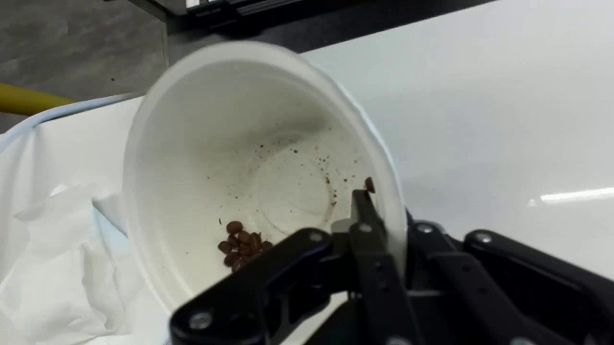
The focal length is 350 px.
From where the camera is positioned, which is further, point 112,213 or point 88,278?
point 112,213

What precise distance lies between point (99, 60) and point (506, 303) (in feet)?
5.890

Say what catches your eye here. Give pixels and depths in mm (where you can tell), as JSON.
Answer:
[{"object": "single bean", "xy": [369, 184]}, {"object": "white bowl", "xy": [230, 105], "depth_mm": 185}]

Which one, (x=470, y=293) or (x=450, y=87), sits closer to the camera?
(x=470, y=293)

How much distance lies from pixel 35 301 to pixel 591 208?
1.434ft

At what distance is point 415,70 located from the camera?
25.0cm

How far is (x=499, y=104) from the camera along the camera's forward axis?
23.4 cm

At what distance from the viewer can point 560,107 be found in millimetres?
223

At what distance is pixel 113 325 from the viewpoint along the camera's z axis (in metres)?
0.303

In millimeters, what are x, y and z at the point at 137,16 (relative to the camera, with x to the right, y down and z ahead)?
(-706, -647, 1446)

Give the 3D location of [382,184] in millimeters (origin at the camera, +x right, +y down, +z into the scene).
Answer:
(28, 4, 134)

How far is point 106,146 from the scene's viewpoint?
0.332 meters

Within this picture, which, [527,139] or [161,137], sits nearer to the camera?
[161,137]

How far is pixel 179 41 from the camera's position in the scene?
0.362 m

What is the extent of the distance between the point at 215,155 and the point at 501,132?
0.608 feet

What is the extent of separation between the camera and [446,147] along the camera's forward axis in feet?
0.798

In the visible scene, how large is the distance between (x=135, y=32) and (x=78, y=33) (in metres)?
0.315

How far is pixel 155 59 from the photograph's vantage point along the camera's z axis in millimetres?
1426
